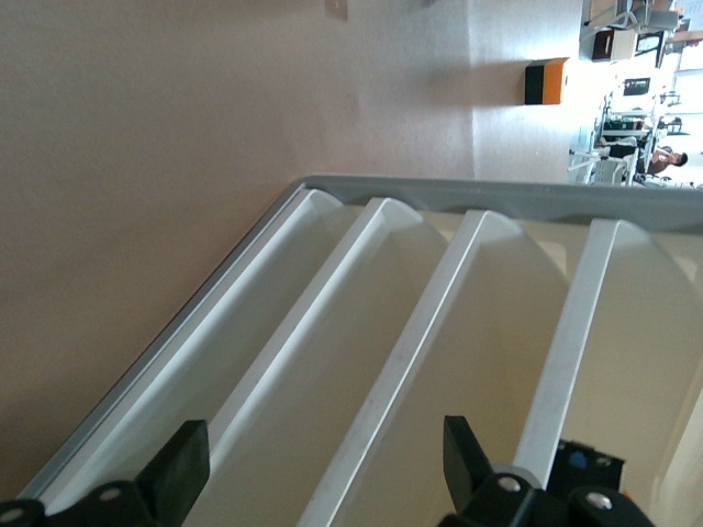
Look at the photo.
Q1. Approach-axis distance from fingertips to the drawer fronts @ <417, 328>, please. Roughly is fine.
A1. 5 centimetres

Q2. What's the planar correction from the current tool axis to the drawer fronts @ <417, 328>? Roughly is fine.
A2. 4 centimetres to the right / 3 centimetres up

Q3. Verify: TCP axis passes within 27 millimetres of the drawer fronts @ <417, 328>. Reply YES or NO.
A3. NO

